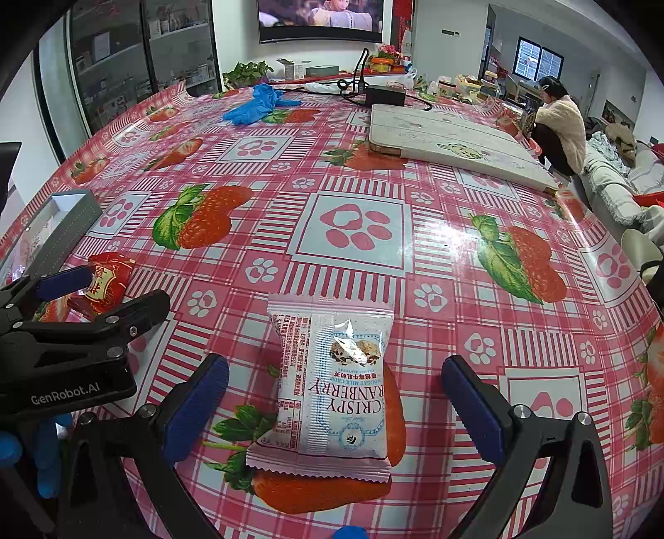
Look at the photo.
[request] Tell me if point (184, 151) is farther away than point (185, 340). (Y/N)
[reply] Y
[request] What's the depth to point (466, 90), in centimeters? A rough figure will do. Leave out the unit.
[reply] 88
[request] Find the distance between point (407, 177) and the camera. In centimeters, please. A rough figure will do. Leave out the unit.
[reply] 21
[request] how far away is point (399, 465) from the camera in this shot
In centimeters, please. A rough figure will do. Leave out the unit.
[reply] 8
